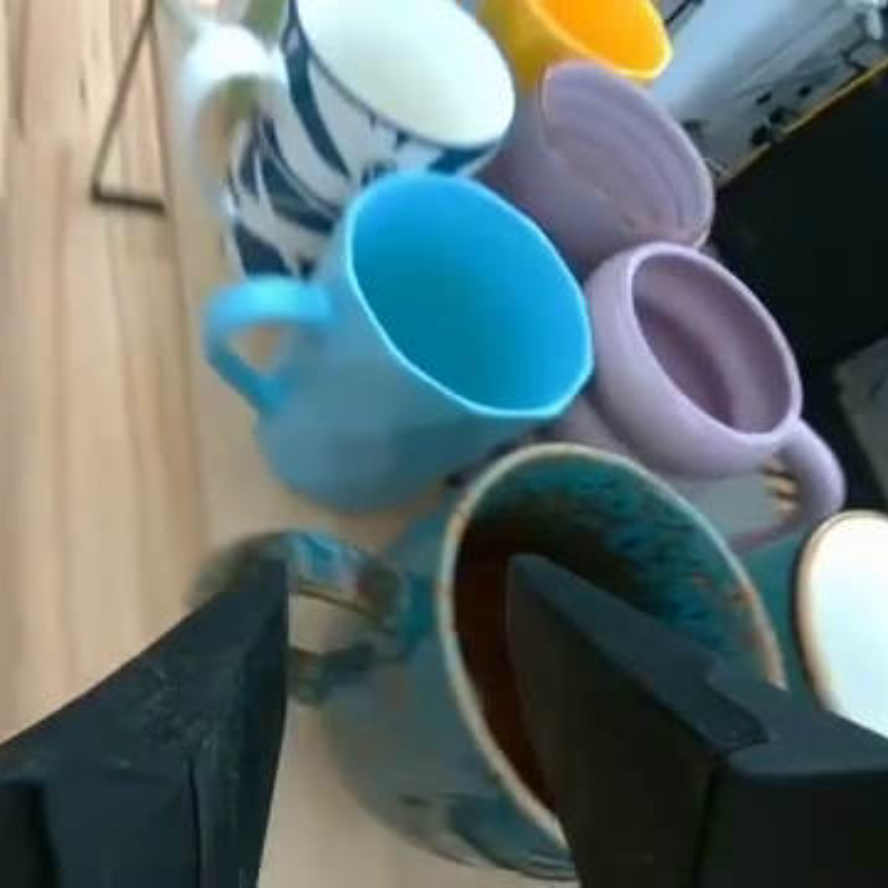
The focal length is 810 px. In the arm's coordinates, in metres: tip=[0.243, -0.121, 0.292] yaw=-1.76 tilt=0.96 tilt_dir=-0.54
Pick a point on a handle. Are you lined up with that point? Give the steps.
Handle: at (265, 299)
Where the gripper would land if it went straight down: (47, 805)
Error right in the picture ≈ 0.003 m
Error up in the picture ≈ 0.108 m
Picture right, in the arm's axes = (cos(yaw), sin(yaw)) = (cos(-1.76), sin(-1.76)) = (-0.188, -0.982)
Picture up, in the arm's axes = (-sin(yaw), cos(yaw)) = (0.982, -0.188)
Move = error right · picture right + error up · picture up = 0.003 · (-0.188, -0.982) + 0.108 · (0.982, -0.188) = (0.105, -0.023) m
New position = tip + move = (0.243, -0.121) + (0.105, -0.023) = (0.348, -0.144) m
Distance to move = √(0.105² + (-0.023)²) = 0.107 m
Lined up (within 0.02 m)? 0.107 ≥ 0.02, so no
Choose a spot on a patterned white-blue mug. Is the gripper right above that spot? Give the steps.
Patterned white-blue mug: at (383, 82)
Where the gripper would land if it went straight down: (47, 805)
Error right in the picture ≈ 0.026 m
Error up in the picture ≈ 0.181 m
Picture right, in the arm's axes = (cos(yaw), sin(yaw)) = (cos(-1.76), sin(-1.76)) = (-0.188, -0.982)
Picture up, in the arm's axes = (-sin(yaw), cos(yaw)) = (0.982, -0.188)
Move = error right · picture right + error up · picture up = 0.026 · (-0.188, -0.982) + 0.181 · (0.982, -0.188) = (0.173, -0.060) m
New position = tip + move = (0.243, -0.121) + (0.173, -0.060) = (0.416, -0.181) m
Distance to move = √(0.173² + (-0.060)²) = 0.183 m
Lined up (within 0.02 m)? 0.183 ≥ 0.02, so no
